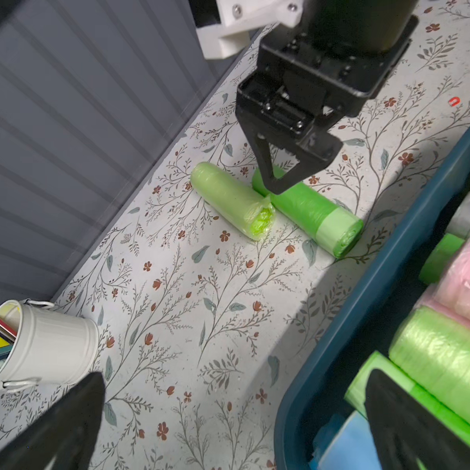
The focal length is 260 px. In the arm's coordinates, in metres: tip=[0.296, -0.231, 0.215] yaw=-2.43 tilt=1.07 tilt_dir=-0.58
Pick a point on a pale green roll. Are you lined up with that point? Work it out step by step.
Pale green roll: pixel (247, 209)
Spot straight below the gripper: (319, 392)
Error right in the picture ~ -0.052 m
Error up in the picture ~ 0.181 m
Picture right, in the arm's axes = (cos(yaw), sin(yaw)) = (cos(-2.43), sin(-2.43)) = (-0.757, -0.653)
Picture up, in the arm's axes = (-sin(yaw), cos(yaw)) = (0.653, -0.757)
Move = error right * picture right + error up * picture up = -0.052 * (-0.757, -0.653) + 0.181 * (0.653, -0.757) = (0.158, -0.103) m
Goal = tip + move = (0.296, -0.231) + (0.158, -0.103) = (0.454, -0.334) m
Length of the move = sqrt(0.158**2 + (-0.103)**2) = 0.189 m
Lined up (within 0.02 m)? 0.189 >= 0.02, so no
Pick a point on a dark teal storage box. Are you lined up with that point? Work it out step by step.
Dark teal storage box: pixel (344, 343)
Spot straight below the gripper: (319, 392)
Error right in the picture ~ 0.027 m
Error up in the picture ~ 0.033 m
Picture right, in the arm's axes = (cos(yaw), sin(yaw)) = (cos(-2.43), sin(-2.43)) = (-0.757, -0.653)
Picture up, in the arm's axes = (-sin(yaw), cos(yaw)) = (0.653, -0.757)
Move = error right * picture right + error up * picture up = 0.027 * (-0.757, -0.653) + 0.033 * (0.653, -0.757) = (0.001, -0.043) m
Goal = tip + move = (0.296, -0.231) + (0.001, -0.043) = (0.297, -0.274) m
Length of the move = sqrt(0.001**2 + (-0.043)**2) = 0.043 m
Lined up (within 0.02 m)? 0.043 >= 0.02, so no
